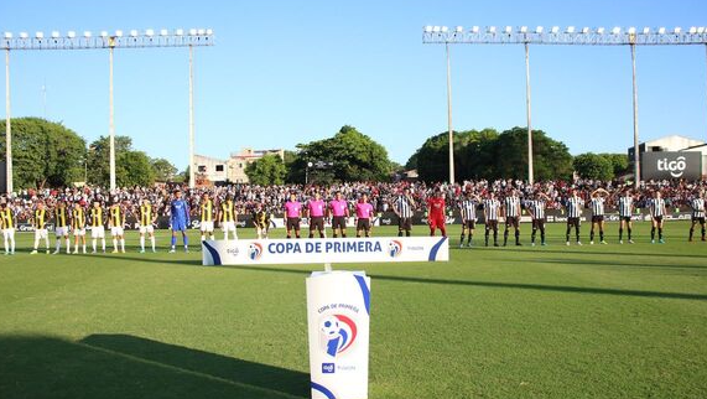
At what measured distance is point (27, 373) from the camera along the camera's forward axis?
6093mm

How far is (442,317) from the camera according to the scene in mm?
8517

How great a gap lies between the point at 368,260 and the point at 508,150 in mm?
67758

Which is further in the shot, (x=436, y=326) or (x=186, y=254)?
(x=186, y=254)

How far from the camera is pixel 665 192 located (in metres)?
44.1

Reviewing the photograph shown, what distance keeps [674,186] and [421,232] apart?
93.4 ft

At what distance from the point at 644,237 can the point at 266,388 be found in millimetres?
23674

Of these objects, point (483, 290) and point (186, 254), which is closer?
point (483, 290)

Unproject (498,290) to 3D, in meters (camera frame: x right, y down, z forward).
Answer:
(2.77, 1.74, 10.94)

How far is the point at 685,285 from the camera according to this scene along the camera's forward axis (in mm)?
11243

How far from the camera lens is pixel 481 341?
710 centimetres

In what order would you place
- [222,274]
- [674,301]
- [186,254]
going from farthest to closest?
[186,254], [222,274], [674,301]

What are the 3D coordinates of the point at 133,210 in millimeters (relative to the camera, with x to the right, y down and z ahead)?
(-16101, 769, 41974)

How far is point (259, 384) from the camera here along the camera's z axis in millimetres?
5601

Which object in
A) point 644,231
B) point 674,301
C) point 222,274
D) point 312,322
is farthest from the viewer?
point 644,231

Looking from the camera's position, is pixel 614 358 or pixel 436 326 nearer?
pixel 614 358

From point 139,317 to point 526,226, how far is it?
103 ft

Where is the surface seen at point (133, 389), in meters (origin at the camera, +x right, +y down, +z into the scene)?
(-2.12, 1.83, 5.54)

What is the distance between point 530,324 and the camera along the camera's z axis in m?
8.02

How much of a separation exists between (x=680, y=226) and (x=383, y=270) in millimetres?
26338

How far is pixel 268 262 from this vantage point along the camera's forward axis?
627 inches

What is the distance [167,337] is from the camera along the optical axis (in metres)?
7.61

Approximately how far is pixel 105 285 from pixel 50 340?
204 inches
